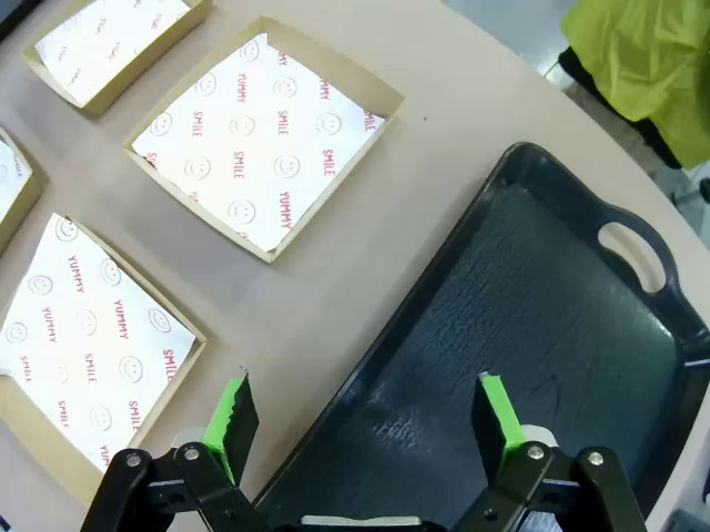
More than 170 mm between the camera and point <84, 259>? Yes.
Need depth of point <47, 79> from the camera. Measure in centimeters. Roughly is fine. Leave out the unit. 24
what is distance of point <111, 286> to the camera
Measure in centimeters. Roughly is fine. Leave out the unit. 22
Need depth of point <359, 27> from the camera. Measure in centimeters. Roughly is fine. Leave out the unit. 30
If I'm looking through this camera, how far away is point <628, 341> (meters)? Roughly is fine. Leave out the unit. 0.28
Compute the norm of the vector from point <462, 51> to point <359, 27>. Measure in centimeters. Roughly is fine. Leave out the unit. 9
